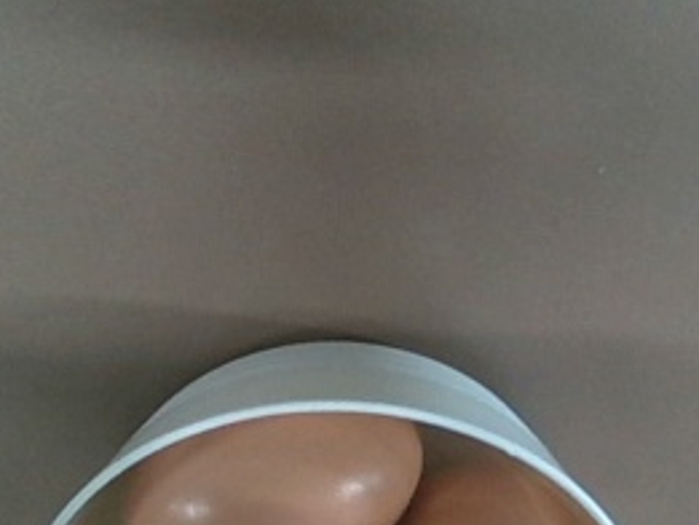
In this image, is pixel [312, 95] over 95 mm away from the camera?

yes

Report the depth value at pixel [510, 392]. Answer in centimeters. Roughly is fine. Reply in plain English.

Along the camera's viewing axis, pixel [510, 392] is 22 cm out.

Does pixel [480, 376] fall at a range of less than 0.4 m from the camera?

yes

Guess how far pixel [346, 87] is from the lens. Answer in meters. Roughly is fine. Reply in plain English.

Pixel [346, 87] lies at roughly 0.19 m from the camera.

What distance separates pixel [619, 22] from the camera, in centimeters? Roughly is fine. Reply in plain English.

The camera is separated from pixel [619, 22] by 19 cm.

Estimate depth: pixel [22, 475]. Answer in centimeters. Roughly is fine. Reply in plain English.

From where the picture was taken, pixel [22, 475] is about 22 cm away.

